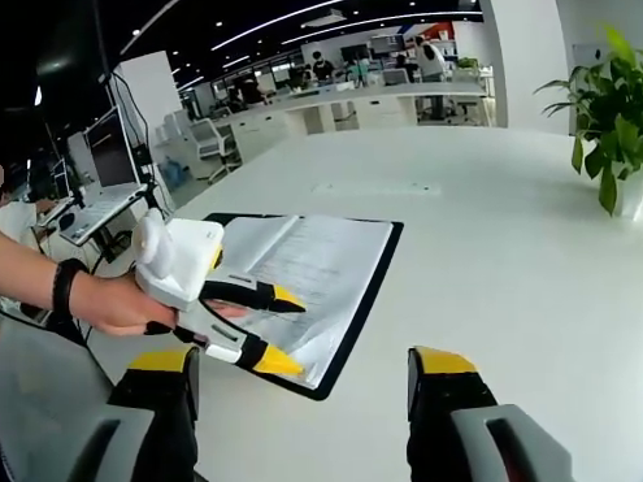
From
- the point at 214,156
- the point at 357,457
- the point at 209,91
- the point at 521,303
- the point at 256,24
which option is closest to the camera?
the point at 357,457

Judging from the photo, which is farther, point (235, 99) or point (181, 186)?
point (235, 99)

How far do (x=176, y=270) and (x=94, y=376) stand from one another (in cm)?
30.7

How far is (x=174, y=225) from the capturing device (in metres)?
0.208

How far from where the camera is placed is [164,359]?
83 mm

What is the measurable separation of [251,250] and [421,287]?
11.46 inches

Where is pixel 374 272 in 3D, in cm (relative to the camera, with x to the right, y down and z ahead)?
(7.3, 4.2, 36.7)

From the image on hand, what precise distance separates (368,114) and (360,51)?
12.801 feet

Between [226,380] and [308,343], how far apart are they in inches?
4.08

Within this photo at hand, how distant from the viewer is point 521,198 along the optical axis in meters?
0.435

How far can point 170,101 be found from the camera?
383.6cm

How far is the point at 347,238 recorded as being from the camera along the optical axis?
0.441 metres

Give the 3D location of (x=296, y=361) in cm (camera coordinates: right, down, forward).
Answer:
(-2.3, 12.3, 25.8)

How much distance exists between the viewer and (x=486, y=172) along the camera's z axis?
552 millimetres

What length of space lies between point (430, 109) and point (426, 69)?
2.296 feet

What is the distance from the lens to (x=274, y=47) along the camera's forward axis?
16.055ft

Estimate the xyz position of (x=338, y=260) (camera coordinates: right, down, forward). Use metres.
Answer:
(0.025, 0.028, 0.400)

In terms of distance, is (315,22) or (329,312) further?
(315,22)

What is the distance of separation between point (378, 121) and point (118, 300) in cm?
245.7

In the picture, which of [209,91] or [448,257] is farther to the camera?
[209,91]

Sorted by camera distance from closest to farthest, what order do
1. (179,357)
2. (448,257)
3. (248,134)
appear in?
1. (179,357)
2. (448,257)
3. (248,134)

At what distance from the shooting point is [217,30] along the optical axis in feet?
13.007

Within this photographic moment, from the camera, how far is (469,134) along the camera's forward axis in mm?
810
